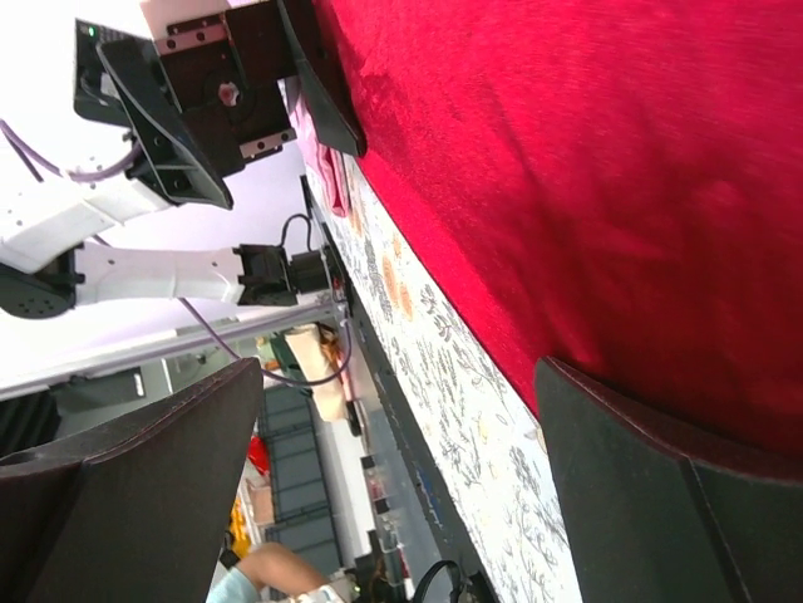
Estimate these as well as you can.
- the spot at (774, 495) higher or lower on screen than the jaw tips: lower
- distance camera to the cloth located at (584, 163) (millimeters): 109
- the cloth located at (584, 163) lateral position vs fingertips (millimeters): 42 right
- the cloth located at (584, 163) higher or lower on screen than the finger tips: higher
